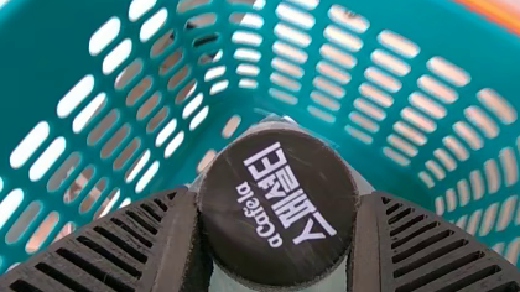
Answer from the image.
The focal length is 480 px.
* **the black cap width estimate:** 1.5 in
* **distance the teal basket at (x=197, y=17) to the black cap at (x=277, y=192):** 9.0 in
